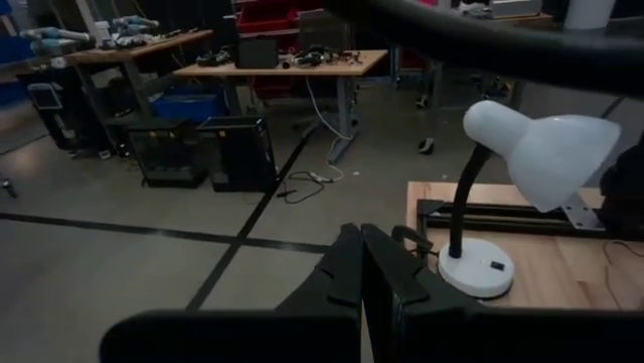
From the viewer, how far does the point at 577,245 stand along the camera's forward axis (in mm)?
622

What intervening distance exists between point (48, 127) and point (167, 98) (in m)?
1.520

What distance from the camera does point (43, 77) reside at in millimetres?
3064

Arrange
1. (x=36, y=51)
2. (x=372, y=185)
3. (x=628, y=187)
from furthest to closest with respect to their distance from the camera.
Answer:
(x=36, y=51) > (x=372, y=185) > (x=628, y=187)

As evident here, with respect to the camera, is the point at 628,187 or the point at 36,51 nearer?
the point at 628,187

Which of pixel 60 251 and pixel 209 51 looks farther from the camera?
pixel 209 51

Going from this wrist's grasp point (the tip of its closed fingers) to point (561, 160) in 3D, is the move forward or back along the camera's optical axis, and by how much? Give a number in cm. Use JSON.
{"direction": "forward", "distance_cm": 25.8}

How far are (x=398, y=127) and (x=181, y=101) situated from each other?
6.884ft

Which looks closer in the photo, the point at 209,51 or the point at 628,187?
the point at 628,187

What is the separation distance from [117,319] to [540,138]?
195.8 cm

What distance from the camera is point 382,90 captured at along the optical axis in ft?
14.597

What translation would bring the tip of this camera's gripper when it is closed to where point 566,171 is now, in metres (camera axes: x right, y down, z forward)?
(0.263, -0.033, 0.255)

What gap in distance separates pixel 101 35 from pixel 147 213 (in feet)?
6.762

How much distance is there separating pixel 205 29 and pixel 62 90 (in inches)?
62.58

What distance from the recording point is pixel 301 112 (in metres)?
3.967

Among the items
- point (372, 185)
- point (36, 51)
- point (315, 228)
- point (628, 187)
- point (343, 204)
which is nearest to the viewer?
point (628, 187)

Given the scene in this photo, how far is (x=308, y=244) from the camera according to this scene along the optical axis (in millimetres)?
1981

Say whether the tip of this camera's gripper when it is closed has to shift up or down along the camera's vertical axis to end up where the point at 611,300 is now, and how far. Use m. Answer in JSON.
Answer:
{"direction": "down", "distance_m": 0.167}

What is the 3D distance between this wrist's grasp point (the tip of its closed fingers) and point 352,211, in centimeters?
213.5

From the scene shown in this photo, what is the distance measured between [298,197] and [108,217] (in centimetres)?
145.7

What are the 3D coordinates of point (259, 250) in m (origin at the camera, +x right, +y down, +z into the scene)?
(-0.395, 0.400, 1.978)

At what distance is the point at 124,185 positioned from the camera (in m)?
2.877

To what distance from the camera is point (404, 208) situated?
2.201m

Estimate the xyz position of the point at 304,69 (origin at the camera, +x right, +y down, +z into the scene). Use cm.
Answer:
(-15.2, -88.3, 249.7)

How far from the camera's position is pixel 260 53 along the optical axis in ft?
8.720

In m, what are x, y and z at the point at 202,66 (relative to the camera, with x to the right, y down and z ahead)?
(-1.144, -1.114, 3.057)

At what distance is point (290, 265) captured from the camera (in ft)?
6.050
